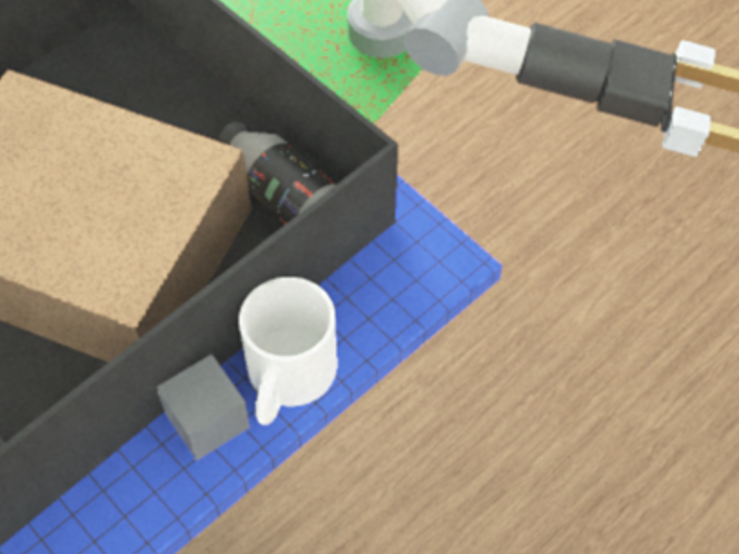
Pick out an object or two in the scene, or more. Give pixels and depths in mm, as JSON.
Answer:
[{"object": "bottle", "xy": [276, 171], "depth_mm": 1039}, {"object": "mug", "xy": [287, 331], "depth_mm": 1018}, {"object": "block", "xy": [204, 407], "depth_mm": 929}]

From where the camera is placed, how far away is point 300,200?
3.363ft

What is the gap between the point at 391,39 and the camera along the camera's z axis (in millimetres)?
1160

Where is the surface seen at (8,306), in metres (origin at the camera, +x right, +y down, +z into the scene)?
(-0.305, 0.024, 0.986)

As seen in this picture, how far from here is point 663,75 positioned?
99.1 cm

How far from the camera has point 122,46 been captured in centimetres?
118.9

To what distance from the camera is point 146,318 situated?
929 millimetres

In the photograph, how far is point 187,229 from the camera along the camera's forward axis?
3.158 ft

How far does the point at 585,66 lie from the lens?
98.0cm

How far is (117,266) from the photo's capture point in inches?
37.17

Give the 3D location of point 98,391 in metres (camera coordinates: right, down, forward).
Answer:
(-0.203, 0.086, 0.876)
